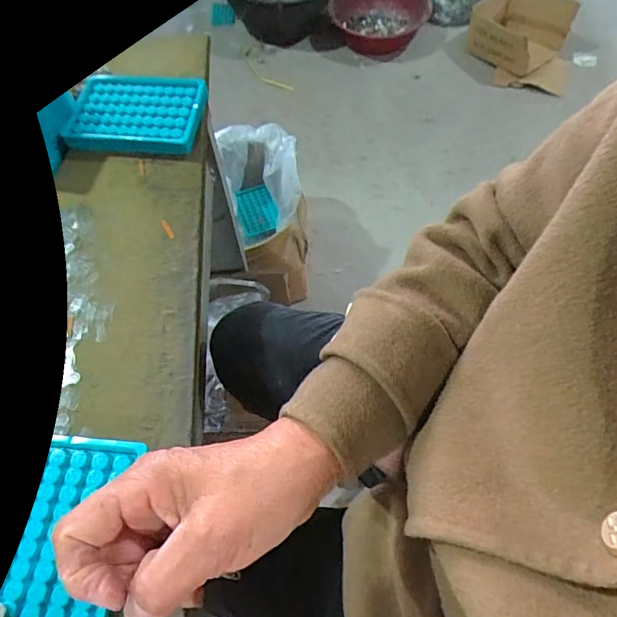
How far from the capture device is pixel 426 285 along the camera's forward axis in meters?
0.286

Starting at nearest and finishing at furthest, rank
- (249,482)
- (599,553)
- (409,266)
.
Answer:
1. (599,553)
2. (249,482)
3. (409,266)

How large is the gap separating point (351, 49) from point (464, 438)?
1660 mm

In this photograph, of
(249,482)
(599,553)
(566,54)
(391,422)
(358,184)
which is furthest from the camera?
(566,54)

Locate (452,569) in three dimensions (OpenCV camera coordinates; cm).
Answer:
(6.2, 11.3, 19.7)

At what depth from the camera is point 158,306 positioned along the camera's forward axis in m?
0.381

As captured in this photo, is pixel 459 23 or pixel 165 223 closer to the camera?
pixel 165 223

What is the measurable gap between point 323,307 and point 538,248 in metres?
1.000

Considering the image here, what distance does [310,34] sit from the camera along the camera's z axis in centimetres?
155.0

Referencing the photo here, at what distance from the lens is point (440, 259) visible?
0.284 m

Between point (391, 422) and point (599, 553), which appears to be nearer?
point (599, 553)

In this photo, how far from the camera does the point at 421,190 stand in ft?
4.388

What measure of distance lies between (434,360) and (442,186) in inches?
47.42

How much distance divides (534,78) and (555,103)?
0.127 m

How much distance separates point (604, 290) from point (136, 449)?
0.295m

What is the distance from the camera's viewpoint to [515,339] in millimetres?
204

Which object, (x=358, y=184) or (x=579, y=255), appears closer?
(x=579, y=255)

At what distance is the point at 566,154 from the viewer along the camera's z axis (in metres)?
0.231

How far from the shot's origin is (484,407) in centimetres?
23.7

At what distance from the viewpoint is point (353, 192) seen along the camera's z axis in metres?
1.328

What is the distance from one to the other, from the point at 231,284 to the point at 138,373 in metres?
0.506

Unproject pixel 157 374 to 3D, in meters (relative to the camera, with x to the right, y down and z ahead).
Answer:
(-0.119, 0.051, 0.356)

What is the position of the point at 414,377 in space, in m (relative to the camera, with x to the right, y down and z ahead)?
(0.059, 0.038, 0.253)
